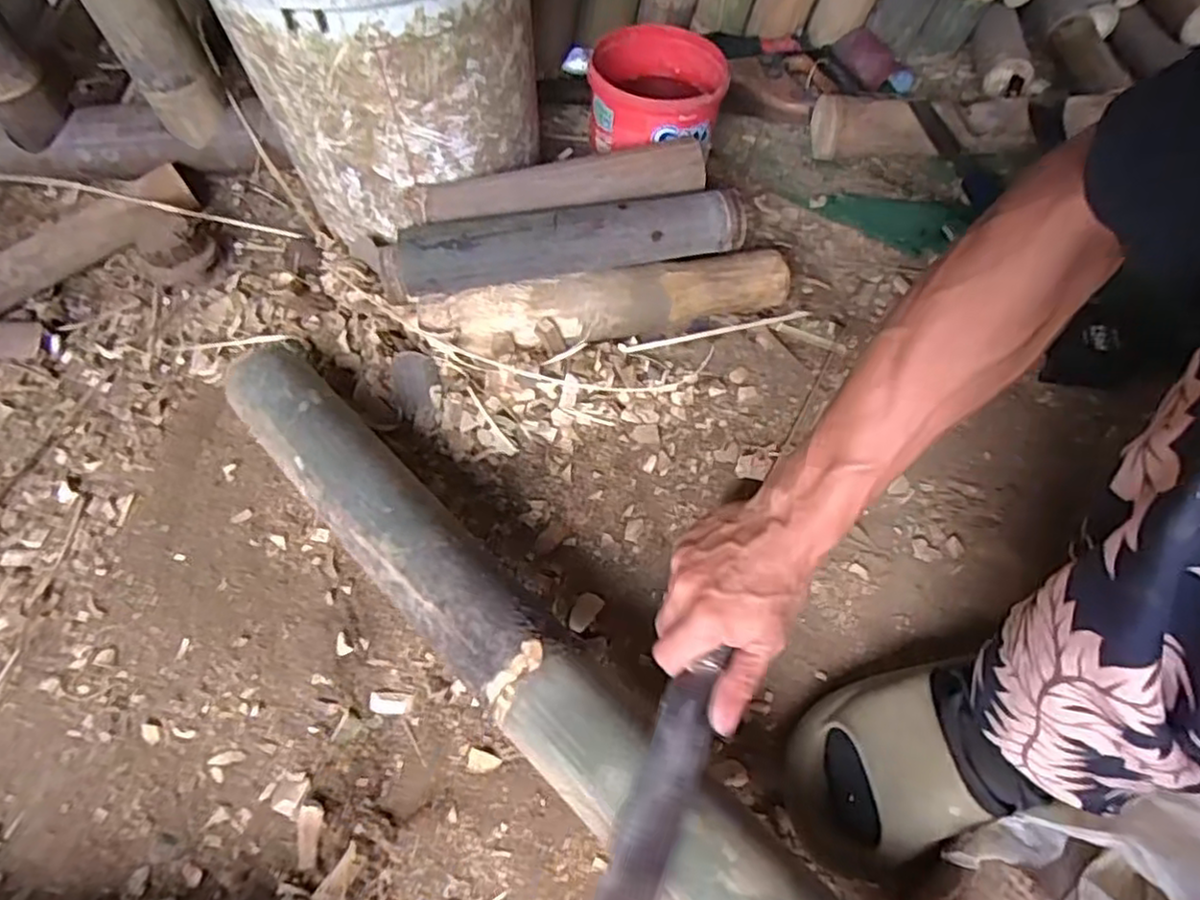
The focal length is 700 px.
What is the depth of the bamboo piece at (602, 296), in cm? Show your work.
Edges: (427, 330), (790, 278)
Actual size ≈ 35.5 cm
Size in pixels = √((790 − 427)² + (330 − 278)²) = 367 px
Depth = focal length × actual size / size in pixels = 700 × 35.5 / 367 = 67.7 cm
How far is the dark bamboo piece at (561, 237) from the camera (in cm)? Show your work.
Edges: (381, 268), (744, 215)
Actual size ≈ 34.6 cm
Size in pixels = √((744 − 381)² + (268 − 215)²) = 367 px
Depth = focal length × actual size / size in pixels = 700 × 34.6 / 367 = 66.0 cm
